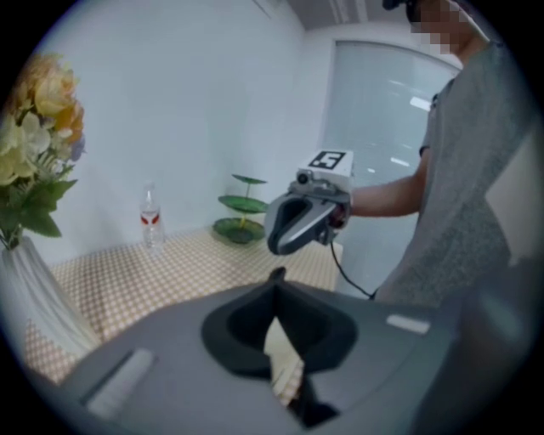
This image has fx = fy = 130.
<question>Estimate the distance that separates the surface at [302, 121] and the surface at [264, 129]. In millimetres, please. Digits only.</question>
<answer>278</answer>
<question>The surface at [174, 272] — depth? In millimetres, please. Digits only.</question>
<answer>285</answer>
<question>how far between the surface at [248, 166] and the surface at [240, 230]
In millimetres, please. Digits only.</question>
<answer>359</answer>
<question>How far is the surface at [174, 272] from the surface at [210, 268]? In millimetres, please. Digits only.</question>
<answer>102</answer>
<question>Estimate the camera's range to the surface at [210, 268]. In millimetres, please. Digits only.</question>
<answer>344</answer>
